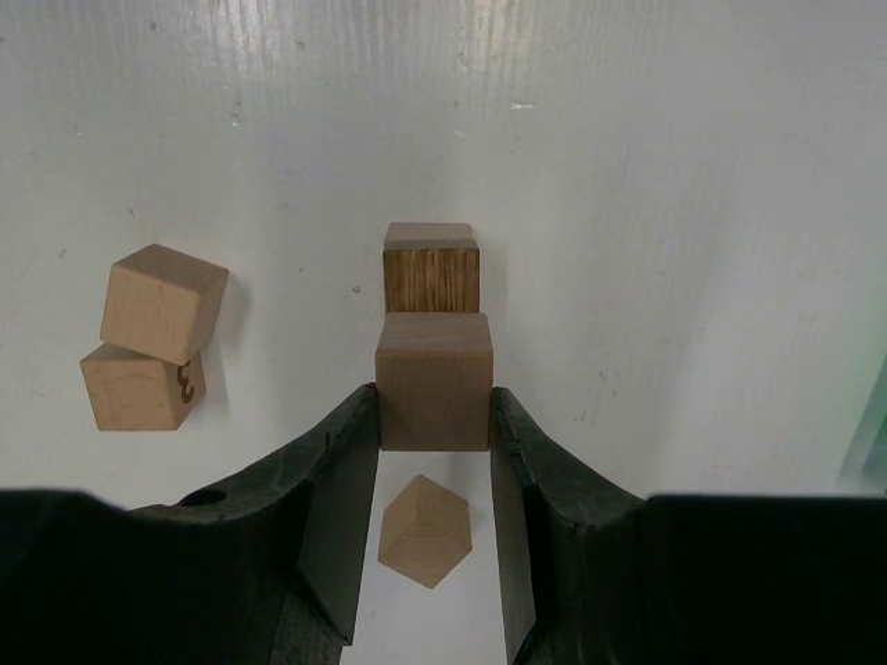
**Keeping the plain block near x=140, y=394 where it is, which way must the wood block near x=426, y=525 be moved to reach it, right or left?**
Left.

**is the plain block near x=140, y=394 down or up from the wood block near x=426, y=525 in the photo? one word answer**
Up.

